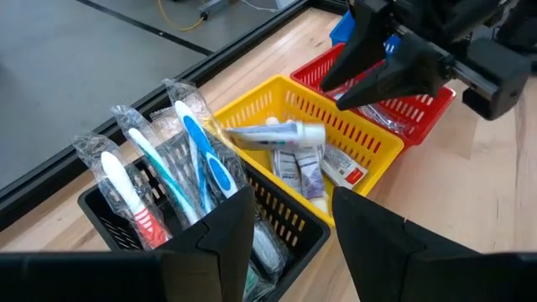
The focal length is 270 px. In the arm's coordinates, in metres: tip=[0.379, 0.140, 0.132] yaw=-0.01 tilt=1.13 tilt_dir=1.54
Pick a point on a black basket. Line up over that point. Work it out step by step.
Black basket: at (107, 211)
Where the gripper would land: (281, 280)
Offset right in the picture ≈ -0.135 m
Offset up in the picture ≈ 0.053 m
Picture right, in the arm's axes = (cos(yaw), sin(yaw)) = (cos(-0.01), sin(-0.01)) = (1.000, -0.010)
Picture up, in the arm's axes = (-sin(yaw), cos(yaw)) = (0.010, 1.000)
Move = offset right × picture right + offset up × picture up = -0.135 × (1.000, -0.010) + 0.053 × (0.010, 1.000) = (-0.134, 0.054) m
Target = tip + move = (0.379, 0.140) + (-0.134, 0.054) = (0.245, 0.194) m
Distance to move = √((-0.134)² + 0.054²) = 0.144 m
Already lined up (within 0.02 m)? 0.144 ≥ 0.02, so no
